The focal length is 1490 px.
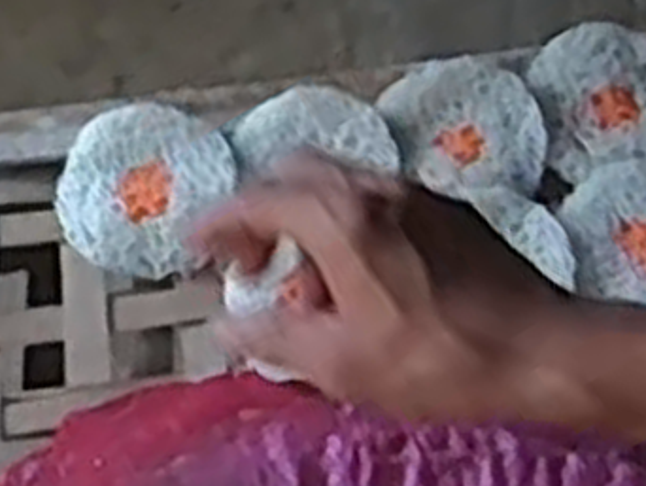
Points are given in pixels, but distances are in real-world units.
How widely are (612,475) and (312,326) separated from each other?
0.490 ft

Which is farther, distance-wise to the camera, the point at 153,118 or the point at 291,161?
the point at 153,118

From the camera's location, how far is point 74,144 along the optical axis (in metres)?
0.670

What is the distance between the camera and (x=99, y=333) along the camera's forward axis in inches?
25.15

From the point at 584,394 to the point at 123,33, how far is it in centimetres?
71.0

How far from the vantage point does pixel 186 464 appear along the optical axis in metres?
0.581

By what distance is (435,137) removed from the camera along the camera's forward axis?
26.05 inches

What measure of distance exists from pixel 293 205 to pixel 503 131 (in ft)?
0.593

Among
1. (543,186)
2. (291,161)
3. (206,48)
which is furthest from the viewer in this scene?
(206,48)

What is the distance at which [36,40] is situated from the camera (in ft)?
3.506

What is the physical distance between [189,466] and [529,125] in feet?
0.705

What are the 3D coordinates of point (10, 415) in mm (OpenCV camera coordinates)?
(-129, 71, 618)

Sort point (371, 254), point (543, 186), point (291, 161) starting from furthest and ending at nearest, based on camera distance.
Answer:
point (543, 186) > point (291, 161) > point (371, 254)

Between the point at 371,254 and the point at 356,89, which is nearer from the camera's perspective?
the point at 371,254

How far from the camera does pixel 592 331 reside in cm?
46.4

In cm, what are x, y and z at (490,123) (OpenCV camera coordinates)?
(7.4, -5.3, 66.1)

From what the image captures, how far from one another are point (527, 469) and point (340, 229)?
0.499ft

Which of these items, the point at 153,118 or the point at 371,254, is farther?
the point at 153,118

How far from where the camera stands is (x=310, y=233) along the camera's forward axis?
1.652ft

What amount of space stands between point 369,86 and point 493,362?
23.4 centimetres

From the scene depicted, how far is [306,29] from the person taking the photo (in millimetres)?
1207

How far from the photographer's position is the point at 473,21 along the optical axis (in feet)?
4.197

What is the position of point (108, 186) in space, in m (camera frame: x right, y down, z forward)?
(-0.094, -0.024, 0.662)
